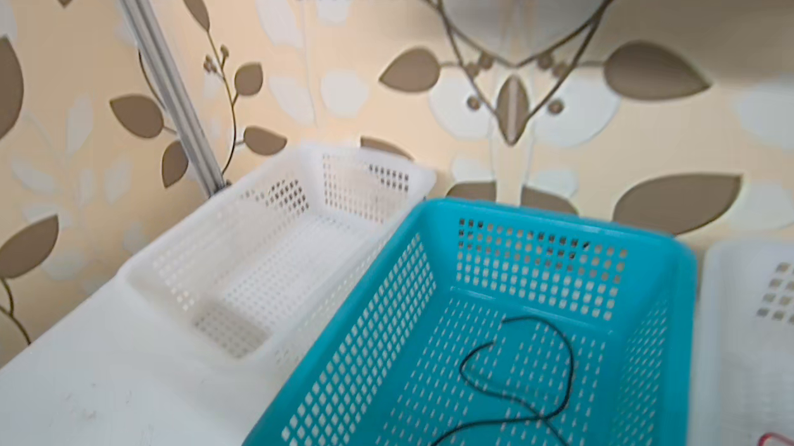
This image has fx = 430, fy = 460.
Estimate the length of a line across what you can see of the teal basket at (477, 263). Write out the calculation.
True size ≈ 27.7 cm
Edges: (266, 411), (685, 436)
Apparent size = √((685 - 266)² + (436 - 411)²) = 420 px
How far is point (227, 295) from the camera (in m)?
0.60
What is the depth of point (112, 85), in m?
0.69
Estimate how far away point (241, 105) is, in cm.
71.2
